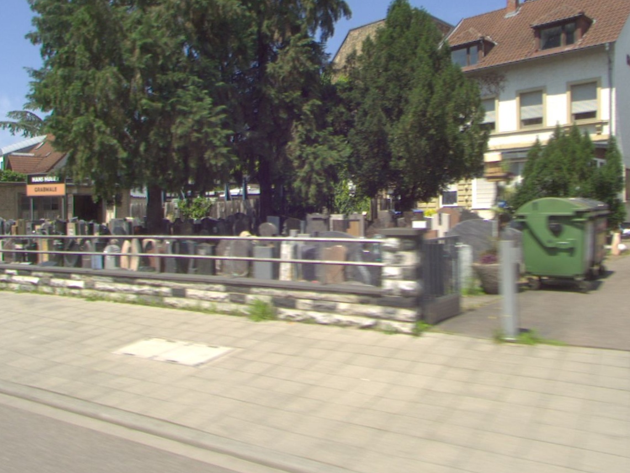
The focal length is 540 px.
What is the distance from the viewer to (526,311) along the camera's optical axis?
7.38 m

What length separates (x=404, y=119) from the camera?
16.6m

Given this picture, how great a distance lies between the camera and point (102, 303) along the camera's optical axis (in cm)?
865

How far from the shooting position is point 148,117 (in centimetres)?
1294

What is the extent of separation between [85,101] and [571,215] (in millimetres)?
10538

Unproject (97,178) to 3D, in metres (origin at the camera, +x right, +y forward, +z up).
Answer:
(-5.46, 13.40, 1.39)

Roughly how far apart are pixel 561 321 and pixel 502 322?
806 mm

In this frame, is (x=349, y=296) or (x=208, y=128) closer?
(x=349, y=296)

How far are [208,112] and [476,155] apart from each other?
9.99 m

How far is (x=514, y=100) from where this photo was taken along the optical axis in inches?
1027

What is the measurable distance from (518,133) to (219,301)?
872 inches

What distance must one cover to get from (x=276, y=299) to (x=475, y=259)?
4.85 metres

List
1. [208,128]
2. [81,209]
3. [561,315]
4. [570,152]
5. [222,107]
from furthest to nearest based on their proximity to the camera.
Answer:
[81,209] → [570,152] → [222,107] → [208,128] → [561,315]

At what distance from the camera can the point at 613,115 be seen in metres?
23.3

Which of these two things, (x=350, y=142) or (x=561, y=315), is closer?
(x=561, y=315)

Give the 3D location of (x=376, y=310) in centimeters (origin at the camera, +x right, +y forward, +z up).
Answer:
(71, 640, -83)

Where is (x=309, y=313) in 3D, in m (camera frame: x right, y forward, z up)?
(-0.07, 6.89, -0.93)

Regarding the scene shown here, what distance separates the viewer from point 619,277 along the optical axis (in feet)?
34.7

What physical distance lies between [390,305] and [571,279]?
12.6 feet

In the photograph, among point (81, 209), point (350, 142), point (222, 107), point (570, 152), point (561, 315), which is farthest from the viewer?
point (81, 209)

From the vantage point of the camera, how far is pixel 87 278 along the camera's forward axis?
9061mm

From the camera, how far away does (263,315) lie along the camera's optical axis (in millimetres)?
7162

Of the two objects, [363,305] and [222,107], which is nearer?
[363,305]
